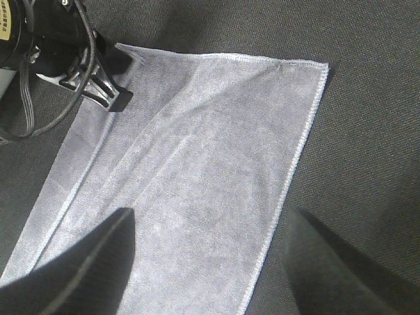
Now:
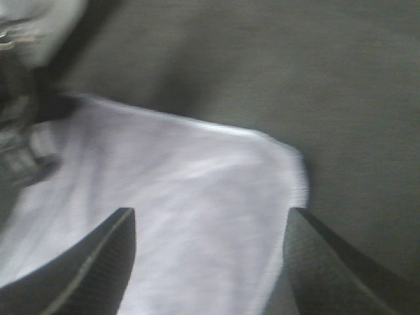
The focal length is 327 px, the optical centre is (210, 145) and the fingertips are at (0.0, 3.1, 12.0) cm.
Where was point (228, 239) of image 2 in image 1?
[248, 150]
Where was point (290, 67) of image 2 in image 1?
out of view
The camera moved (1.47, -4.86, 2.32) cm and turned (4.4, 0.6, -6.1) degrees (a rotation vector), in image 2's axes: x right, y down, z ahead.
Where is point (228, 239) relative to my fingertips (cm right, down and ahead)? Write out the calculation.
In image 1: (248, 150)
Lens distortion: small
Corrected for the turn = (248, 150) rotated by (-4.4, -0.6, 6.1) degrees = (243, 179)
Shift in y = 179 − 239 = -60 px
Pixels from centre = 179 − 145 = 34 px
Depth = (focal length × move down − pixels from centre × move ahead) / shift = (327 × (-4.86) − 34 × 2.32) / (-60) = (-1589.22 − 78.88) / (-60) = -1668.1 / (-60) = 27.8 cm
Right of the camera = (x − centre x) × depth / focal length = (228 − 210) × 27.8 / 327 = 1.5 cm
Down from the camera = (y − centre y) × depth / focal length = (239 − 145) × 27.8 / 327 = 8.0 cm
Offset = (right, down, depth) − fingertips = (1.5, 8.0, 27.8) − (0.0, 3.1, 12.0) = (1.5, 4.9, 15.8) cm
Between the fingers? no
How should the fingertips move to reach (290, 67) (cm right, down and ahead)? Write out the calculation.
In image 1: out of view, so can't triangulate
Estimated depth ≈ 31.0 cm
Right of the camera = (x − centre x) × depth / focal length = (290 − 210) × 31.0 / 327 = 7.6 cm
Down from the camera = (y − centre y) × depth / focal length = (67 − 145) × 31.0 / 327 = -7.4 cm
Offset = (right, down, depth) − fingertips = (7.6, -7.4, 31.0) − (0.0, 3.1, 12.0) = (7.6, -10.5, 19.0) cm
Between the fingers? no
